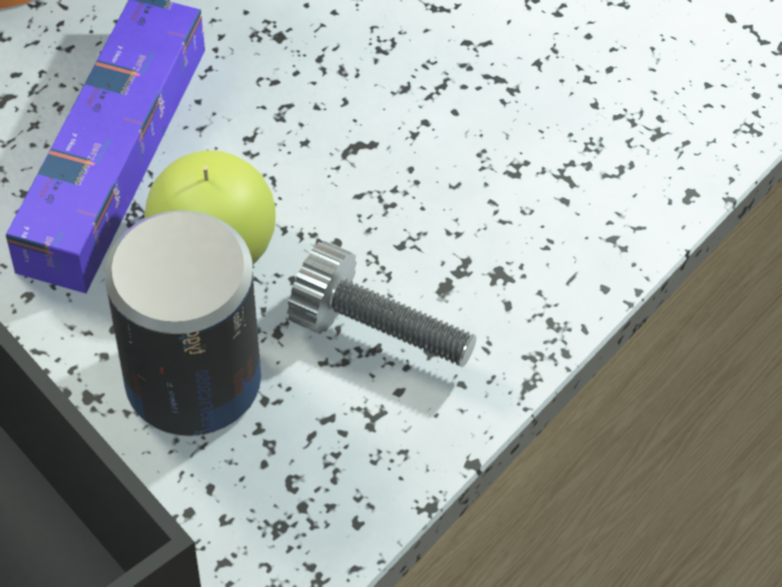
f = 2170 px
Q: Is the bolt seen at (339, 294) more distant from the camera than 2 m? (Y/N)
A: N
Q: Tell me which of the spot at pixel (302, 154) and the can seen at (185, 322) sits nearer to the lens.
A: can seen at (185, 322)
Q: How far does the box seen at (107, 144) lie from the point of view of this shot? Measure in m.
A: 1.22
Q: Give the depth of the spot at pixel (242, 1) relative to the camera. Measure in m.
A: 1.33
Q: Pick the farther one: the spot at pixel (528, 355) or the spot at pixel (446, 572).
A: spot at pixel (446, 572)
